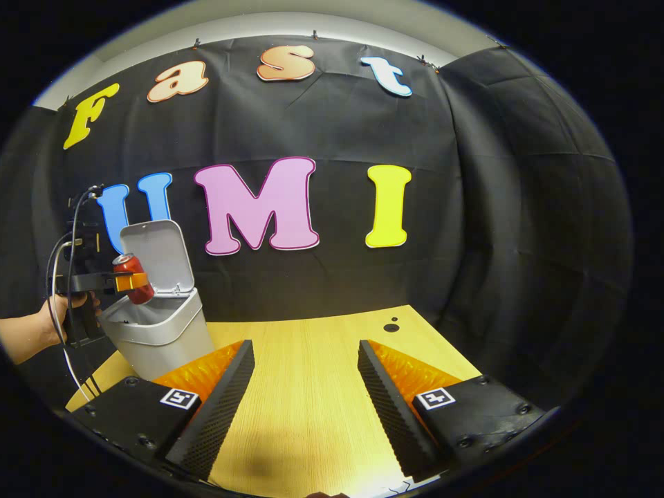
Prompt: Where along the depth axis is pixel [415, 198], counting from the camera? Use inches. Leave out the unit.
Response: 28.3

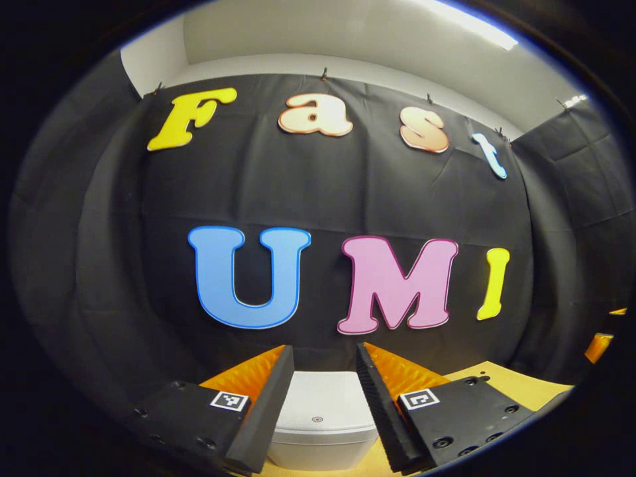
Prompt: Where along the depth axis is pixel [416, 235], counting from the camera? Use inches. Leave out the unit.
Response: 21.6

